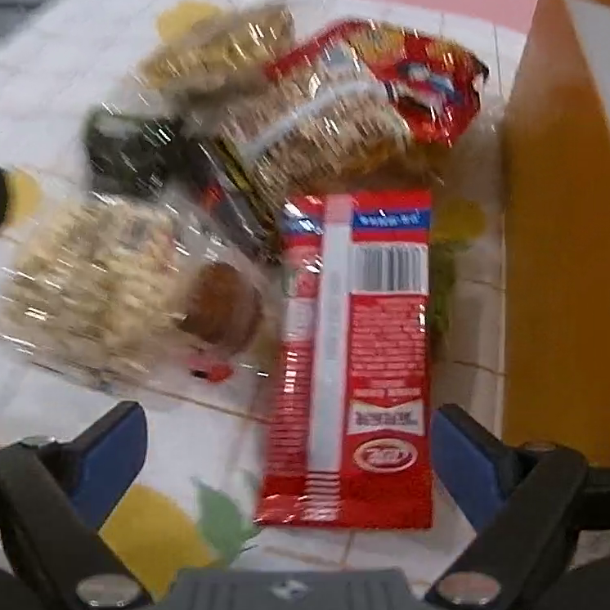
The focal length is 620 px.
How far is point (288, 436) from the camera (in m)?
0.19
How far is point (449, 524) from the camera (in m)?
0.19
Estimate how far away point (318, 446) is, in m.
0.19
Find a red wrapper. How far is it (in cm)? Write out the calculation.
Pixel: (347, 430)
Edges: (281, 359), (427, 359)
Apparent size = 427 − 281 = 146 px
True size ≈ 4.8 cm
Distance = focal length × true size / apparent size = 620 × 4.8 / 146 = 20.4 cm
